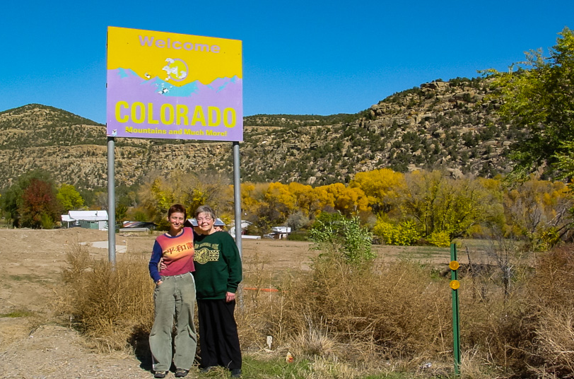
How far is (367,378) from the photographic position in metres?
4.95

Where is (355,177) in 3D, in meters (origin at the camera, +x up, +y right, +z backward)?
(1.29, 7.08, -56.57)

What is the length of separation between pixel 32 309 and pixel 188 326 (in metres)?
6.04

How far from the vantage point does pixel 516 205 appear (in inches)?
945

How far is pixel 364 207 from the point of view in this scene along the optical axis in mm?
51865

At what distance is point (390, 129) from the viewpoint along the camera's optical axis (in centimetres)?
8001

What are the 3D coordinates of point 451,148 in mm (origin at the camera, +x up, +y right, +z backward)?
(4973, 20093, -66952)

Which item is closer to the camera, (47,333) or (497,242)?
(47,333)

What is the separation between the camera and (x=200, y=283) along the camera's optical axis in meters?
5.28

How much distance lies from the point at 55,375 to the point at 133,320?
4.47 ft

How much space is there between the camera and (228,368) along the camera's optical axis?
522cm

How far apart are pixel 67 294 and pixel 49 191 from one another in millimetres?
51797

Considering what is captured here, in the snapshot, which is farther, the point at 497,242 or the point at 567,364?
the point at 497,242

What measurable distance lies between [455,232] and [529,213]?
30.0 ft

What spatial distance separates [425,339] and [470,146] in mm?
63657

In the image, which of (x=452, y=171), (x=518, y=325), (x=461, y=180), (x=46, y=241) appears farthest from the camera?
(x=452, y=171)

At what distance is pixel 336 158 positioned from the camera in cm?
7933

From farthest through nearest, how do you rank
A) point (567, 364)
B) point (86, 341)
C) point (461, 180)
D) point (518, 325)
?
point (461, 180) → point (86, 341) → point (518, 325) → point (567, 364)

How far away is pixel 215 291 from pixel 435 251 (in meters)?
25.4

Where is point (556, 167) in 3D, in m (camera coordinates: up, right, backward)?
(0.55, 6.86, -14.02)

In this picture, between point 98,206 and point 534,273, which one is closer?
point 534,273

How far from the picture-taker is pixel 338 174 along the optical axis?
73.7 meters

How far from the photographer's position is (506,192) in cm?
3560
